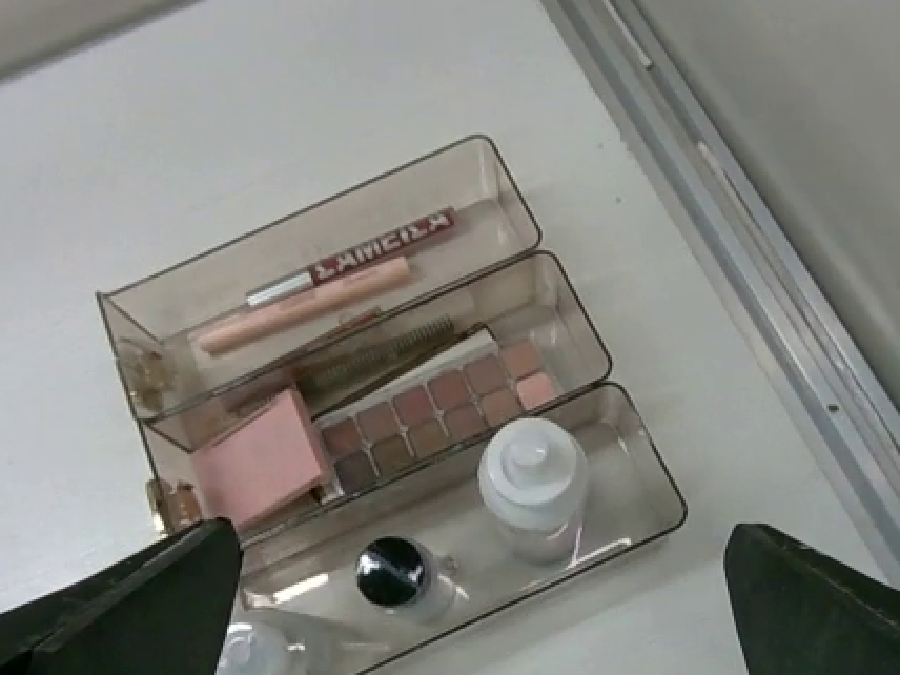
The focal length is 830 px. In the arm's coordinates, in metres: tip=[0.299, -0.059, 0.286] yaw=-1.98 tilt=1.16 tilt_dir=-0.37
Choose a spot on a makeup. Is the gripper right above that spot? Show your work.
Makeup: at (432, 411)
Going straight down, the gripper lands at: (528, 635)
Error right in the image ≈ -0.048 m
Error up in the image ≈ 0.114 m
Image right, in the arm's axes = (cos(yaw), sin(yaw)) = (cos(-1.98), sin(-1.98)) = (-0.398, -0.917)
Image up, in the arm's axes = (-sin(yaw), cos(yaw)) = (0.917, -0.398)
Move = error right × image right + error up × image up = -0.048 × (-0.398, -0.917) + 0.114 × (0.917, -0.398) = (0.124, -0.001) m
New position = tip + move = (0.299, -0.059) + (0.124, -0.001) = (0.423, -0.060) m
Distance to move = √(0.124² + (-0.001)²) = 0.124 m
Lined up (within 0.02 m)? 0.124 ≥ 0.02, so no
